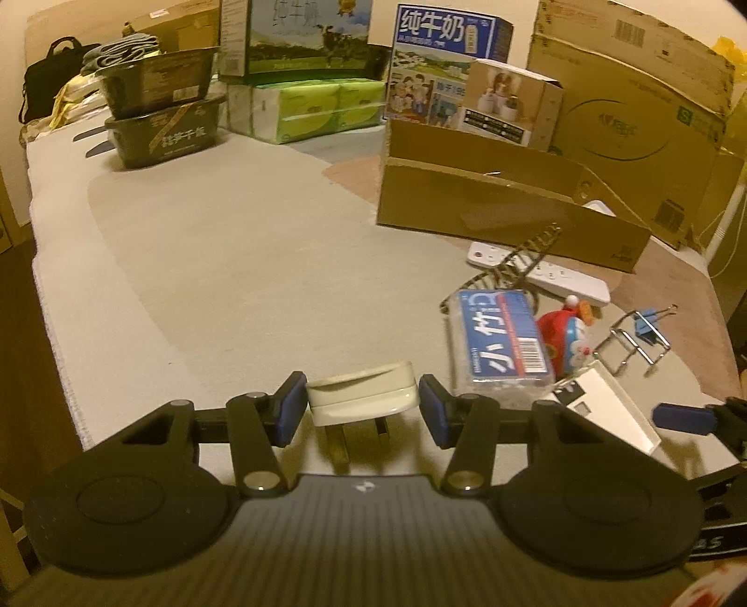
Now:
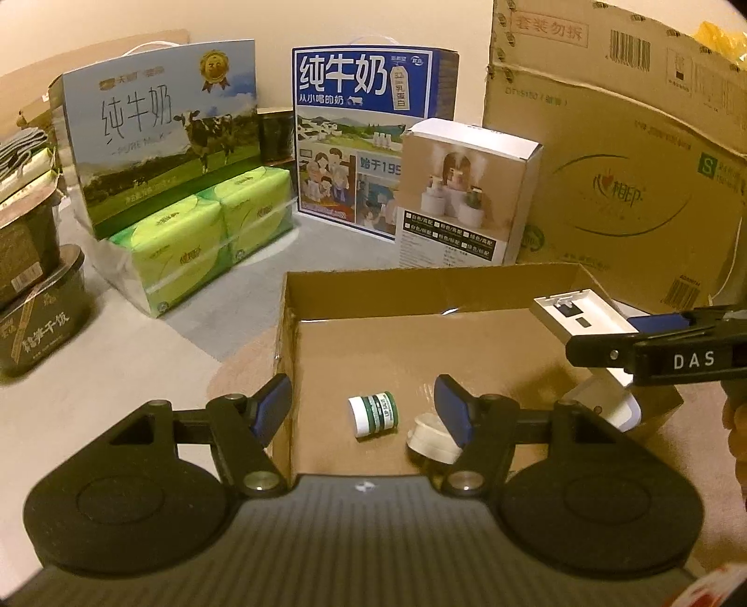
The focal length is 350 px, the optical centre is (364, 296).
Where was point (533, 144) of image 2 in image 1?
[555, 79]
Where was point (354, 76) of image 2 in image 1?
[440, 27]
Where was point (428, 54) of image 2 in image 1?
[492, 20]
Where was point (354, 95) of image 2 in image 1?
[439, 40]
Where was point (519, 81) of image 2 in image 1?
[552, 47]
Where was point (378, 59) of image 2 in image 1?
[459, 19]
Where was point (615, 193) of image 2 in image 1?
[614, 127]
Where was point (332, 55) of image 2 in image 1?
[427, 12]
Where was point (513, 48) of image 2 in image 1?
[550, 25]
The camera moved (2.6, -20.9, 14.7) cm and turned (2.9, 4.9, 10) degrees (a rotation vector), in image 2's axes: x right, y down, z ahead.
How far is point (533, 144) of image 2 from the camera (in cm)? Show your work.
In image 1: (555, 79)
Lens distortion: too large to triangulate
Depth by eye ≈ 31.3 cm
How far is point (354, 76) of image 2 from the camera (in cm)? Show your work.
In image 1: (440, 27)
Lens distortion: too large to triangulate
Depth by eye ≈ 39.3 cm
